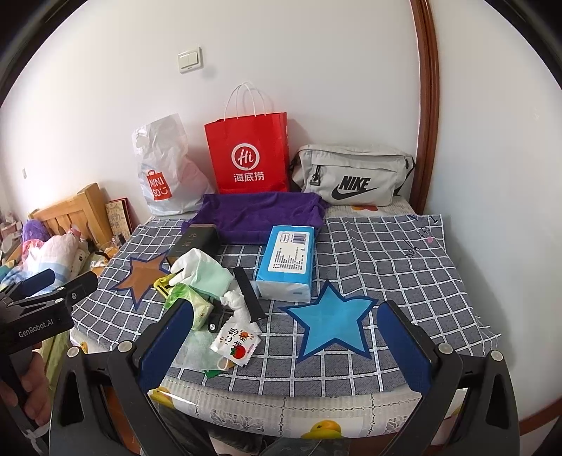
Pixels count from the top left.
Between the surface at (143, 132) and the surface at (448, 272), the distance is 860 millimetres.
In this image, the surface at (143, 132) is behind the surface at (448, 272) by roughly 88 millimetres.
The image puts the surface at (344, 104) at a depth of 589 millimetres.
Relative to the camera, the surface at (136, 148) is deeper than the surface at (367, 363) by 241 millimetres.
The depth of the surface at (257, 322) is 339 millimetres.
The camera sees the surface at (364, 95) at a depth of 563 millimetres.
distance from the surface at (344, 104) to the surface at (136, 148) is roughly 675 millimetres
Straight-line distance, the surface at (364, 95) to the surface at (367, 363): 735 millimetres.
